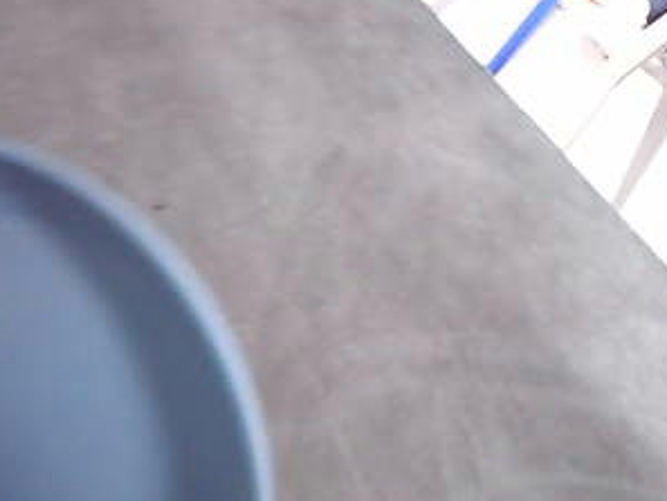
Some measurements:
closer to camera (point column 43, row 275 vs point column 614, row 369): point column 43, row 275
extra depth of point column 537, row 403 over point column 68, row 290: 29.3 cm
camera-to-point column 178, row 378 distance: 31.8 cm
depth at point column 609, row 221: 79.9 cm
lens-to-point column 587, row 311 distance: 71.0 cm
